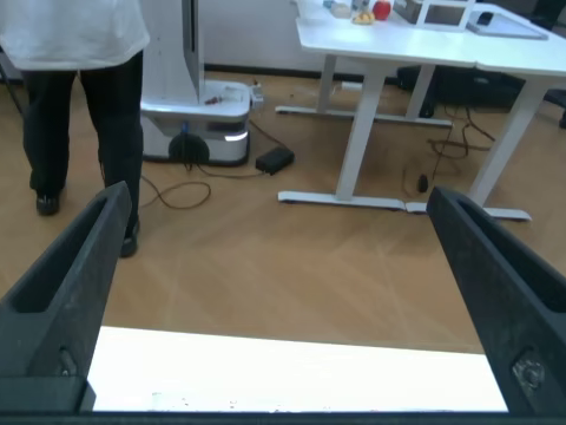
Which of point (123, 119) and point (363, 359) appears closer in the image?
point (363, 359)

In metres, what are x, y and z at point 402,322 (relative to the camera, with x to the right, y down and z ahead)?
(0.403, 0.375, 1.335)

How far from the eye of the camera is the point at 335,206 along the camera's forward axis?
1795 mm

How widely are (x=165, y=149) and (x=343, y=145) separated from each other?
1.022 meters

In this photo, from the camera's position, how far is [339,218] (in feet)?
5.667

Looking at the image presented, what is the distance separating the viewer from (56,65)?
1014 mm

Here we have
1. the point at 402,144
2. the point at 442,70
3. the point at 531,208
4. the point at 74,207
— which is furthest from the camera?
the point at 442,70

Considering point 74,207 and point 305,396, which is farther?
point 74,207

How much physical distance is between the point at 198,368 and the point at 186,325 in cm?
89.0

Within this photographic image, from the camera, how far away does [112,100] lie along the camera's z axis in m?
1.152

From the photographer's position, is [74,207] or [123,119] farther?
[74,207]

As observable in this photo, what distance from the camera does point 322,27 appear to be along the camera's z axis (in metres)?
1.473

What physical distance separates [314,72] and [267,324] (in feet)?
7.910

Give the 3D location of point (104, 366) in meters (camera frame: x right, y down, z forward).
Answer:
(-0.176, 0.152, 0.360)

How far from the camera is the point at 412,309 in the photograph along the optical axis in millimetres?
1384

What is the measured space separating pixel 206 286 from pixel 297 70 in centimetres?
228.5

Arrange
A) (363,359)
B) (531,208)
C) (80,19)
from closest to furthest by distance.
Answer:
(363,359) → (80,19) → (531,208)

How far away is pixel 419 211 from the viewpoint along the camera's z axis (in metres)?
1.832

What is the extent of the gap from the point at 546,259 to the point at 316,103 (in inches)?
65.53

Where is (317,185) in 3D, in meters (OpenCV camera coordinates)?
(0.167, -0.132, 1.915)

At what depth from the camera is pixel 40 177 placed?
1401 mm

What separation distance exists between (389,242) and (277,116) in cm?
120.8

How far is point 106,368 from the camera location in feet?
1.175
